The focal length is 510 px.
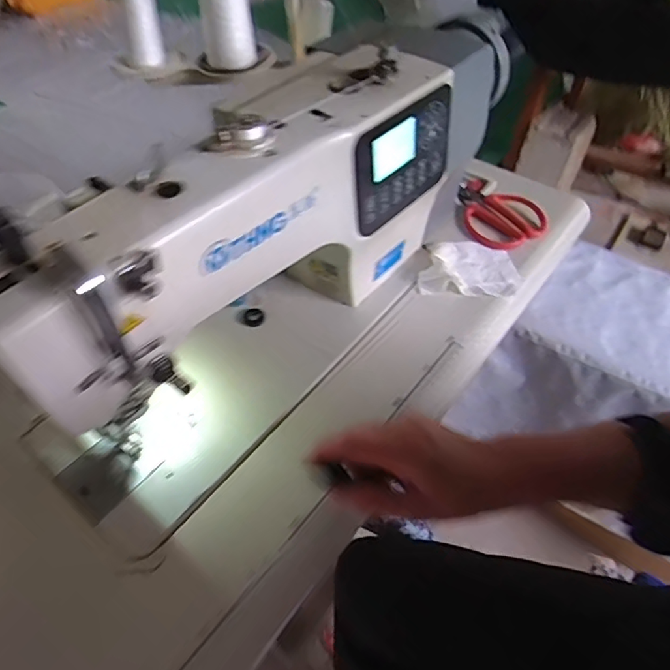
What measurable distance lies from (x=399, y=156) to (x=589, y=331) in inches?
21.77

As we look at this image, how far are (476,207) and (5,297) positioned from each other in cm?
60.1

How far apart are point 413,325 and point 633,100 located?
6.163ft

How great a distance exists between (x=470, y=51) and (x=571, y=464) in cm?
45.6

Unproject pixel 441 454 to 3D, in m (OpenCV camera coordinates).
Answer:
(0.074, 0.083, 0.366)

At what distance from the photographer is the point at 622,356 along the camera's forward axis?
2.765 feet

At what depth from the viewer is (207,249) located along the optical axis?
1.178ft

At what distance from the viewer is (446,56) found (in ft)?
1.93

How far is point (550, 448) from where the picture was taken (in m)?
0.40

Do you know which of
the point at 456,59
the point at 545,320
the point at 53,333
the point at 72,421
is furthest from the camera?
the point at 545,320

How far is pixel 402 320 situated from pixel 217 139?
0.932ft

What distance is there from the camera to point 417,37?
1.918 feet

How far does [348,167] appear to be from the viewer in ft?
1.43

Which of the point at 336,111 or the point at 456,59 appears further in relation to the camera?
the point at 456,59

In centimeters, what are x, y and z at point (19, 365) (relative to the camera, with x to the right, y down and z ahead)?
(-17.9, 1.7, 27.9)

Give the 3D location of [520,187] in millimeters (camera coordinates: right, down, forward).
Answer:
(268, -216, 755)

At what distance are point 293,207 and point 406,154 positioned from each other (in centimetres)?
14.6

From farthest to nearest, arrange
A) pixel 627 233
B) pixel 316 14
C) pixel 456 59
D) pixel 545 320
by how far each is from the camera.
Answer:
pixel 627 233 → pixel 545 320 → pixel 316 14 → pixel 456 59

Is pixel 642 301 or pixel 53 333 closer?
pixel 53 333

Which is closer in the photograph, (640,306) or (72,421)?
(72,421)

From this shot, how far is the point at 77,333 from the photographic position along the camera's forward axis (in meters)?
0.30

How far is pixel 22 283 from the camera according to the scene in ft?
0.94

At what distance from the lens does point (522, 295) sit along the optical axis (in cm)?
61.6
